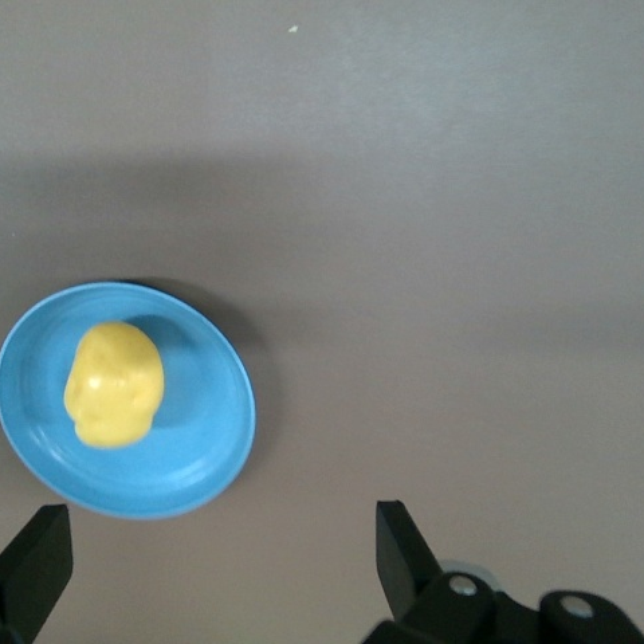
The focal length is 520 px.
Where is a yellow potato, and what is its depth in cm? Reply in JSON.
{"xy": [116, 383], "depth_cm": 35.8}
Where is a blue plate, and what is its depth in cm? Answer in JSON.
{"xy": [196, 446], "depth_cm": 41.5}
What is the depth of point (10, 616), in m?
0.113
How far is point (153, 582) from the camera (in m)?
0.473
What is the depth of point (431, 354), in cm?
37.9
